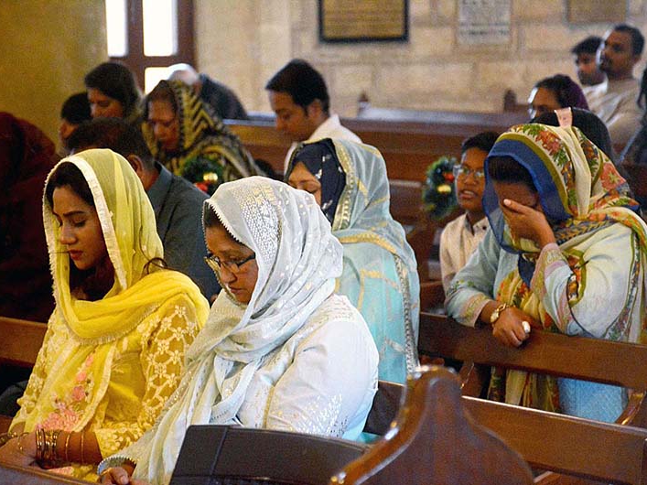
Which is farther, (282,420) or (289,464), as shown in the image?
(282,420)

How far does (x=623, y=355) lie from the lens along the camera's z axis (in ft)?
9.17

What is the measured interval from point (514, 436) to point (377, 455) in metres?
1.15

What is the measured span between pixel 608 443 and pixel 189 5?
9.40 m

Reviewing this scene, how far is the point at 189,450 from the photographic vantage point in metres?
1.91

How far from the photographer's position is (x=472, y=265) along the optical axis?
11.3 ft

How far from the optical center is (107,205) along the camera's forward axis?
2.73 meters

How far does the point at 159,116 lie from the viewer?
15.5 ft

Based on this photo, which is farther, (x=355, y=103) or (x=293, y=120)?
(x=355, y=103)

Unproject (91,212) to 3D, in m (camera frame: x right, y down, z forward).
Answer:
(-0.59, -0.08, 2.75)

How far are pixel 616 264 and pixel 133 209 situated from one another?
1.31 m

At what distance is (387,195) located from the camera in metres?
3.57

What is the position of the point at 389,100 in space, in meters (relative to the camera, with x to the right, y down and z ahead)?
(0.65, -1.41, 10.74)

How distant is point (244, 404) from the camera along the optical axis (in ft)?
7.65

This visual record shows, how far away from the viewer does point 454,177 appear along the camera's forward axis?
4869 millimetres

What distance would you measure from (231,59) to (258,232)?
29.9 feet

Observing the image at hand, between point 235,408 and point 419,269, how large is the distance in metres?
2.93

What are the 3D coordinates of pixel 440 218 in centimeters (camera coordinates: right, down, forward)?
(54, -11, 498)

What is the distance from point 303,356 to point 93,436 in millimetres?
603

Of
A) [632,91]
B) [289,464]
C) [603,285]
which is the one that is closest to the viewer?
[289,464]

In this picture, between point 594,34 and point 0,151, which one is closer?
point 0,151

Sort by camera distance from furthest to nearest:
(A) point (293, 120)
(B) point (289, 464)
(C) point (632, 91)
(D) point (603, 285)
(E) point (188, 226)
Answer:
(C) point (632, 91)
(A) point (293, 120)
(E) point (188, 226)
(D) point (603, 285)
(B) point (289, 464)

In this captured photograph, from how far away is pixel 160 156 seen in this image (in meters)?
4.89
